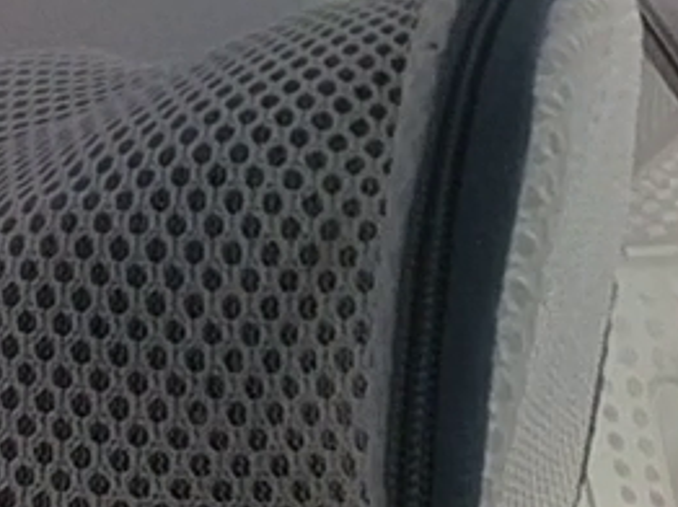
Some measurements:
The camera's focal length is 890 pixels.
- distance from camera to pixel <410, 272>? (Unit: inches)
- 3.1 in
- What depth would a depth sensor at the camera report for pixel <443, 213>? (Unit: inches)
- 3.2 in
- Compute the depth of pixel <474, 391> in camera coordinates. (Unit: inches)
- 3.1 in
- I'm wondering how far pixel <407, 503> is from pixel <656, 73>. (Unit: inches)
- 16.4 in
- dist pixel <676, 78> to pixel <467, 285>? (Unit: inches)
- 18.1 in
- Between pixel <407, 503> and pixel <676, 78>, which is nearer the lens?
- Pixel <407, 503>
